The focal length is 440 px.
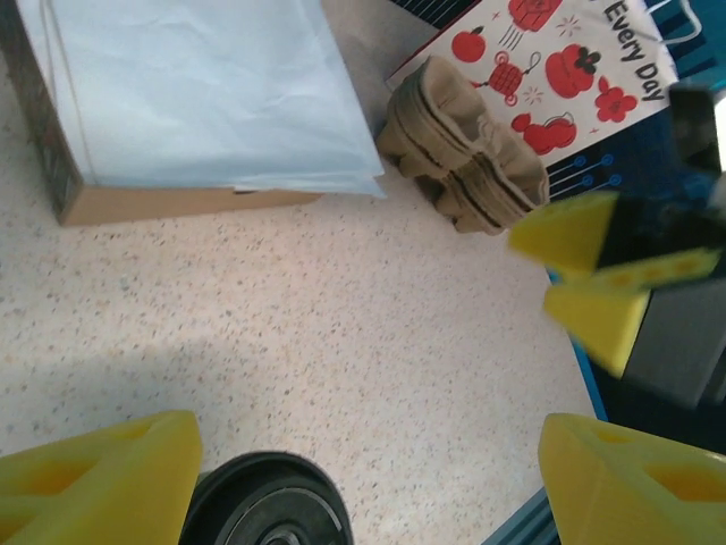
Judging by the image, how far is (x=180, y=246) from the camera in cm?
31.4

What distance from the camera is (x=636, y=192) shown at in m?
0.694

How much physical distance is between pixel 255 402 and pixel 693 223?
0.933 ft

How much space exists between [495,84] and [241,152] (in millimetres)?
351

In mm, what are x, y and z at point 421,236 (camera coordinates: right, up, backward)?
(68, 41, -518)

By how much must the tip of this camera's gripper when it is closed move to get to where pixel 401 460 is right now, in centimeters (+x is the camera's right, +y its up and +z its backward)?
(3.2, -13.2, -29.5)

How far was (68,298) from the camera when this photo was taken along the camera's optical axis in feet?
0.842

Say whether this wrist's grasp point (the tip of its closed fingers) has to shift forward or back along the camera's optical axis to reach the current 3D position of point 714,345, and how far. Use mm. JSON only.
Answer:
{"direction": "forward", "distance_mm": 72}

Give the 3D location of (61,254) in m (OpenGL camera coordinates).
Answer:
(-0.180, 0.010, -0.261)

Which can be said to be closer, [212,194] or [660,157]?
[212,194]

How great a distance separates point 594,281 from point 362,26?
52.5cm

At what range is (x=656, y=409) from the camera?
681 millimetres

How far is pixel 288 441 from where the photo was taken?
1.057 feet

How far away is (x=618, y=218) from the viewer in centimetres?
25.2

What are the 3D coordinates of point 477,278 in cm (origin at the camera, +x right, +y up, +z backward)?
(14.8, -0.9, -57.4)

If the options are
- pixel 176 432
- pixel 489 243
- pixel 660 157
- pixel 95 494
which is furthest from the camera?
pixel 660 157

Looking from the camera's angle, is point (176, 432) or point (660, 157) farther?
point (660, 157)

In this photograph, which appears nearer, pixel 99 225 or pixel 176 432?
pixel 176 432

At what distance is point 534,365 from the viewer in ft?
1.979

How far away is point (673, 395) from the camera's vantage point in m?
0.175

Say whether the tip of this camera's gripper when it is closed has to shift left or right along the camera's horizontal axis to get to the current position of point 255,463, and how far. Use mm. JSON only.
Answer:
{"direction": "left", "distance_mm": 47}

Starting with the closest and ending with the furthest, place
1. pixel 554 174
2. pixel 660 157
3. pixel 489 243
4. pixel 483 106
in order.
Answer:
pixel 483 106, pixel 489 243, pixel 660 157, pixel 554 174

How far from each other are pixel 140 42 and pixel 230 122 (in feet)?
0.250

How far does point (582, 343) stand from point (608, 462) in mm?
125

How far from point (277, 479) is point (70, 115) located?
23.5 centimetres

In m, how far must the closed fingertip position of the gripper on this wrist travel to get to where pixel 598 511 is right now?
0.043

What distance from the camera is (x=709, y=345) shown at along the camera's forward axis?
6.50 inches
